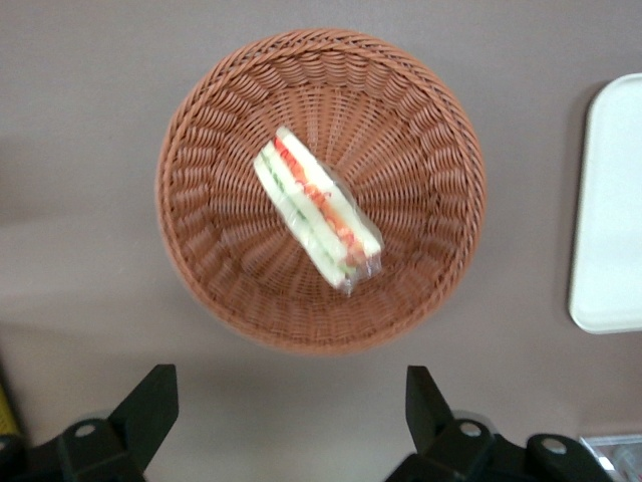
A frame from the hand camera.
The camera's distance to pixel 438,371 comes out to 0.464 m.
The camera sees pixel 471,319 at a depth of 0.443 m.
The camera is separated from pixel 253,15 by 0.352 m.
